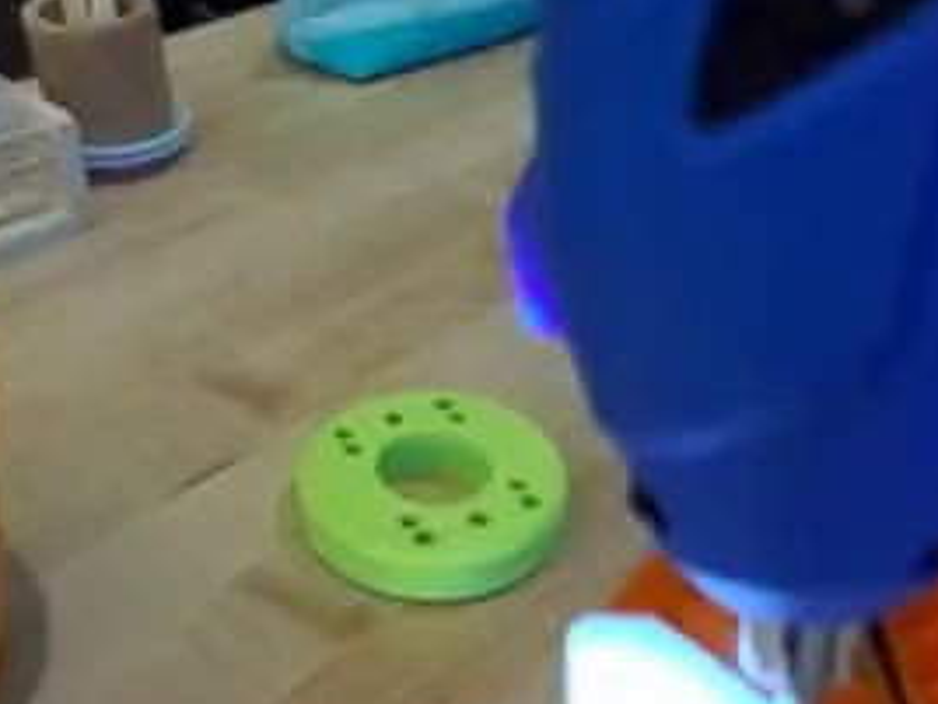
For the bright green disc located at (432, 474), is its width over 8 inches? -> no
